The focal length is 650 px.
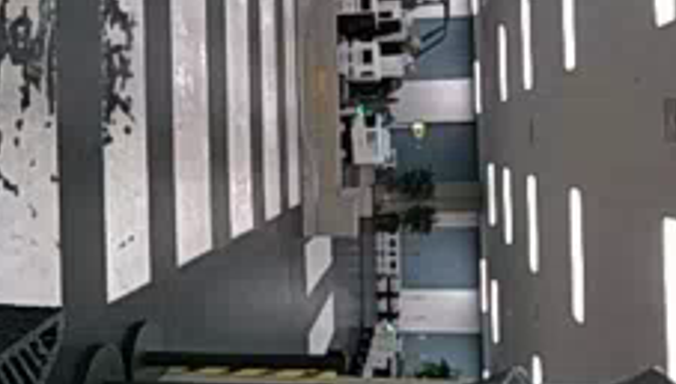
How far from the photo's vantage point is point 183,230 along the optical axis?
3.276 meters

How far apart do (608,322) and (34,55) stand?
4821 millimetres

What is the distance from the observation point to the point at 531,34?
7957mm

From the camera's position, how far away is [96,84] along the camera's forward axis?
7.835ft

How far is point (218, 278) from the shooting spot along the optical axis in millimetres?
3876

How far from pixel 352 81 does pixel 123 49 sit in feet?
23.601

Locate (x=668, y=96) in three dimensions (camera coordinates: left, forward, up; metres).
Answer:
(-1.963, 3.931, 0.577)

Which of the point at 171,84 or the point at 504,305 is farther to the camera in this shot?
the point at 504,305

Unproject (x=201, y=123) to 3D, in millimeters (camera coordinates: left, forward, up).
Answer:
(768, 3552, 385)

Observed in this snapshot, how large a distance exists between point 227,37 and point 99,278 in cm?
212.4

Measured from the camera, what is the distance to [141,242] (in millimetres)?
2789

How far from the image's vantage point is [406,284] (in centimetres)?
1422.9

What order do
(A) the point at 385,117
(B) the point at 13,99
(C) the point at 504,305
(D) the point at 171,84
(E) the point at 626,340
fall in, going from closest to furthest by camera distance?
(B) the point at 13,99 < (D) the point at 171,84 < (E) the point at 626,340 < (A) the point at 385,117 < (C) the point at 504,305

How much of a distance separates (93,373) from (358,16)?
7.387 metres

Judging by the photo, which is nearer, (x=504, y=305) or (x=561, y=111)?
(x=561, y=111)

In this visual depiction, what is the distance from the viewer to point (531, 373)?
28.409ft

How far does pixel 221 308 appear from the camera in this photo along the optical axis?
3.916m

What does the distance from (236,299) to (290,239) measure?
1816mm

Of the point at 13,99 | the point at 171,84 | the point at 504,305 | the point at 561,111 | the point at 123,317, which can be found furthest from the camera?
the point at 504,305

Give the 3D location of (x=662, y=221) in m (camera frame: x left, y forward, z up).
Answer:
(-2.000, 4.151, -0.174)

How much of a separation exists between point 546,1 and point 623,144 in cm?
292.7

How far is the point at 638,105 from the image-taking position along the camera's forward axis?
14.591 ft

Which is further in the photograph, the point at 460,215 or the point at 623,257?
the point at 460,215
